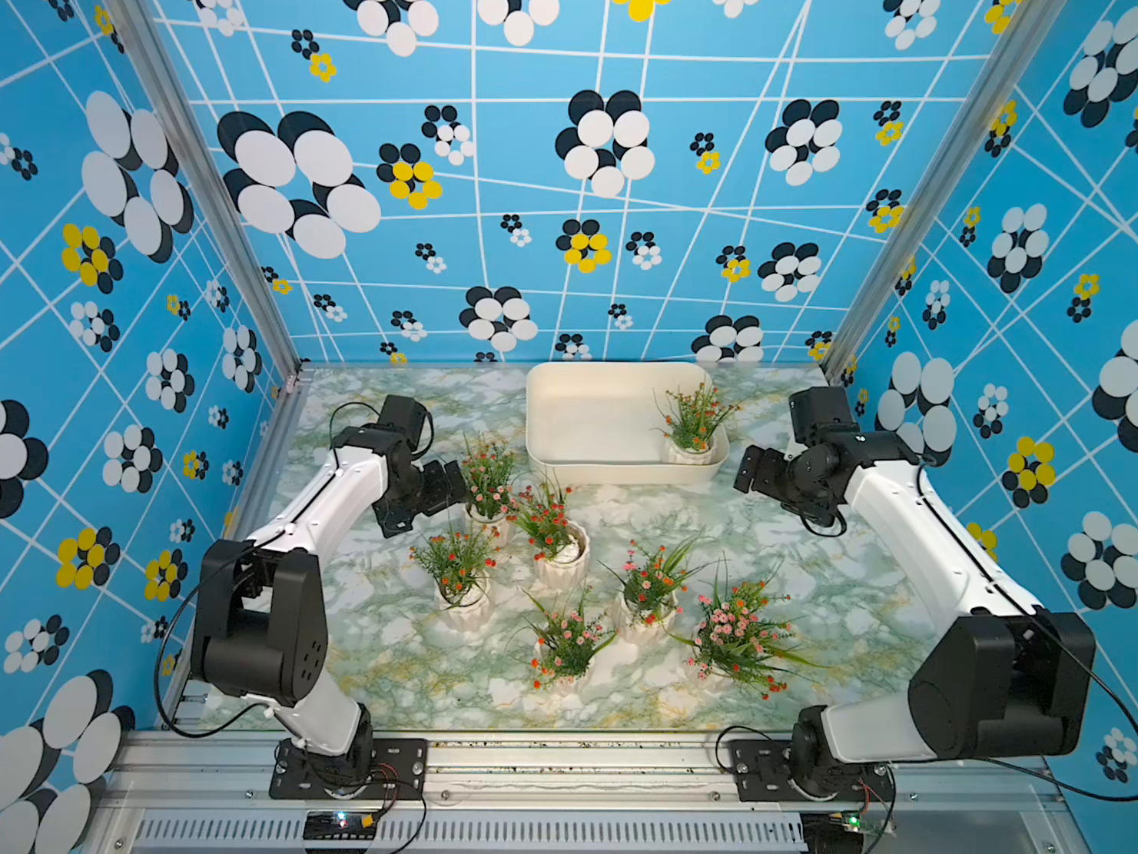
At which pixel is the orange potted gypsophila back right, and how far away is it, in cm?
(695, 417), 99.7 cm
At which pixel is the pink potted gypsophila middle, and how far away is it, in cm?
(648, 604), 78.5 cm
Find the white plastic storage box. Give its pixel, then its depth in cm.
(592, 425), 111.8 cm
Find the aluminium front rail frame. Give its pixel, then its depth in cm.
(487, 792), 74.5 cm
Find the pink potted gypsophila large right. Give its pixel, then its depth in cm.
(739, 636), 71.6 cm
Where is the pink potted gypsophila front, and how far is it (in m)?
(568, 639), 0.736 m
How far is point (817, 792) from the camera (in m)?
0.700
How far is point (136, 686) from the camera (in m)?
0.832
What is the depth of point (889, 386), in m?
1.082
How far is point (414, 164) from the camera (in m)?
0.934
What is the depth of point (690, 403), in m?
1.002
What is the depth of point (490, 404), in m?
1.169
